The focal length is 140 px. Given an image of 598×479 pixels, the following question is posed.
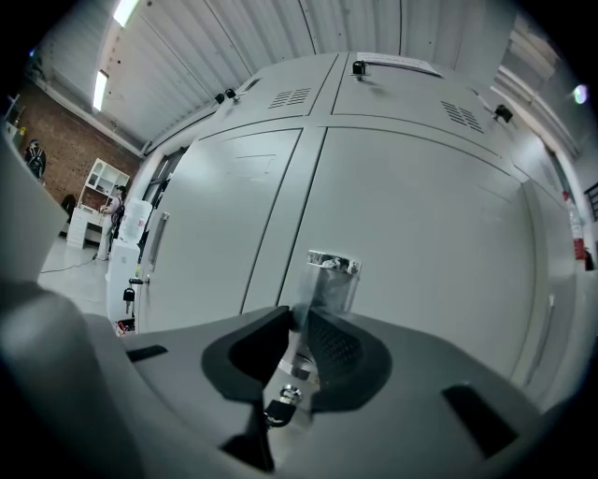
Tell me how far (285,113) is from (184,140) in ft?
9.809

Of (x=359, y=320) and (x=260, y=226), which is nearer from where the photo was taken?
(x=359, y=320)

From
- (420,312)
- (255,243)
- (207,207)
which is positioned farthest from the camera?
(207,207)

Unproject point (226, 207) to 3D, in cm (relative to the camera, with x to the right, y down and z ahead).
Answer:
(-8.2, -3.4, 14.9)

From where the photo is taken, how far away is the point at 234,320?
2.99 inches

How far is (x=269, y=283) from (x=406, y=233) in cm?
11.6

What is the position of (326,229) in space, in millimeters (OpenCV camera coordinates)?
(22, -6, 111)

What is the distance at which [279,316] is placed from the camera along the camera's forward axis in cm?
9.3

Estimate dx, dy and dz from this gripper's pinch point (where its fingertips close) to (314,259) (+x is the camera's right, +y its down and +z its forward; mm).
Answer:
(19, -36, 1)

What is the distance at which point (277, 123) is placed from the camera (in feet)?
0.546

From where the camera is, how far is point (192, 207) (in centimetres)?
17.1

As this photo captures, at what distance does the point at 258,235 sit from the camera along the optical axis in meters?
0.127

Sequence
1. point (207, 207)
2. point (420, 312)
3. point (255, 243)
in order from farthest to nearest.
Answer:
1. point (207, 207)
2. point (255, 243)
3. point (420, 312)

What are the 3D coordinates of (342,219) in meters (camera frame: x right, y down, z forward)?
(0.035, -0.014, 0.109)

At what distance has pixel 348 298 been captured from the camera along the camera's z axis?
93mm

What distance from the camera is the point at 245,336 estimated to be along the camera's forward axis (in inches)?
2.37

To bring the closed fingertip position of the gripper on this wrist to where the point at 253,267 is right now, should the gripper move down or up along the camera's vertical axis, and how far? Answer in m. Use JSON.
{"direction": "up", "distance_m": 0.027}

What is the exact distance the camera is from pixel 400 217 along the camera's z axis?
3.78 inches

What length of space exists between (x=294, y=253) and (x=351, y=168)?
9.2 centimetres

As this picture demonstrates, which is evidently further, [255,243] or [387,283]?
[255,243]

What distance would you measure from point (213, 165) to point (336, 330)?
25.1 centimetres

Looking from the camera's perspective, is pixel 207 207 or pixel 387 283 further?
pixel 207 207

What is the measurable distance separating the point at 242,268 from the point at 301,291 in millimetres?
59

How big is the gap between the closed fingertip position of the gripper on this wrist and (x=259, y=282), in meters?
0.032

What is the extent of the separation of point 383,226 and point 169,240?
27.5cm

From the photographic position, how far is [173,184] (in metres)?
0.216

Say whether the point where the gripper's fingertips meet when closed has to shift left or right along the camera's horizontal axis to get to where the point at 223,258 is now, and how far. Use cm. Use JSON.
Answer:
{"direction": "left", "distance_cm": 6.9}
